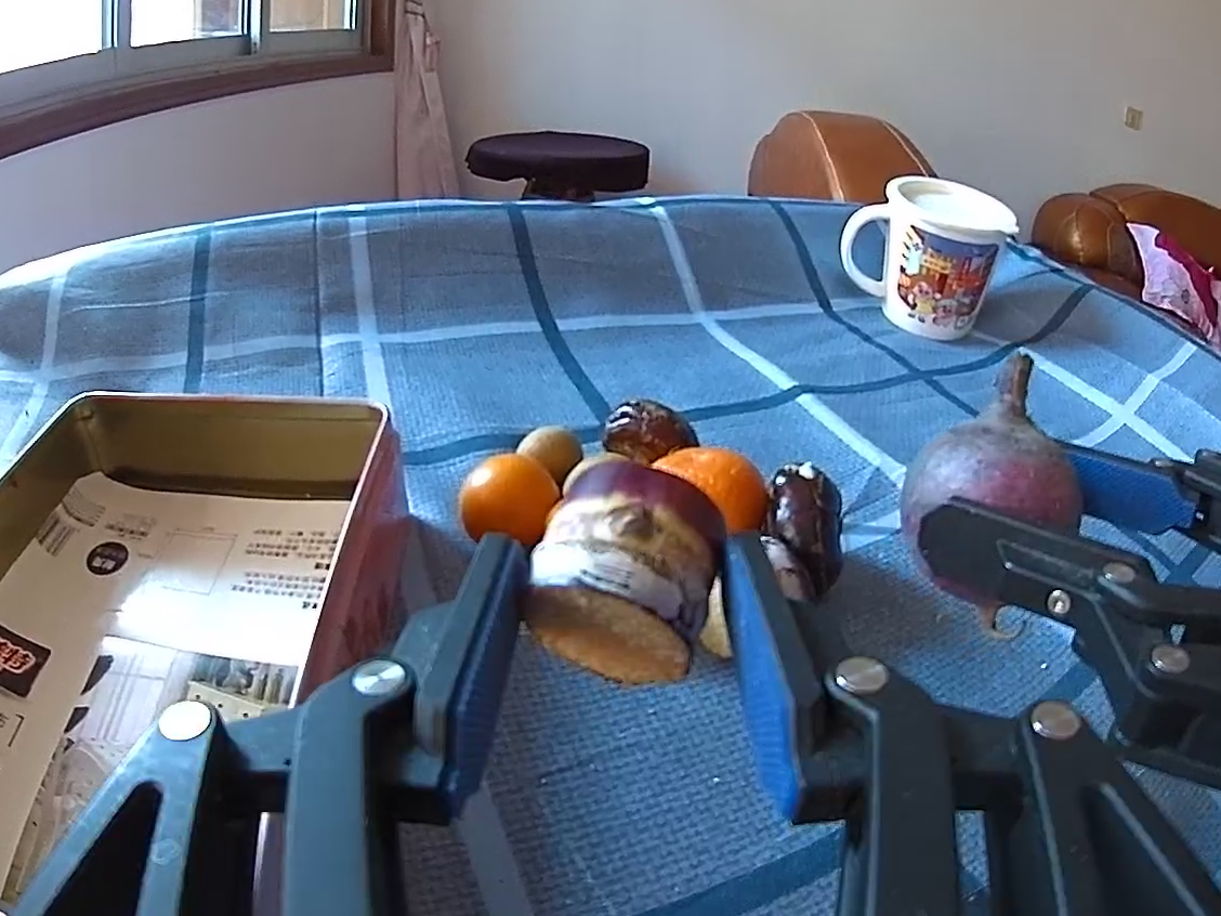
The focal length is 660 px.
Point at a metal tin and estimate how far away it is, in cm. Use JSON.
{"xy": [246, 446], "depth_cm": 22.9}
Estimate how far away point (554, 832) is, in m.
0.137
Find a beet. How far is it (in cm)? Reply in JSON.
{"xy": [997, 461], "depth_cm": 13.3}
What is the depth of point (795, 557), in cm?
20.0
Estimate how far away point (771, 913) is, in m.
0.119
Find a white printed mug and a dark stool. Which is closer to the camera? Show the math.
White printed mug: pixel (949, 231), depth ≈ 39.1 cm
Dark stool: pixel (559, 162), depth ≈ 195.3 cm
Depths: 39.1 < 195.3
Closer to the camera: white printed mug
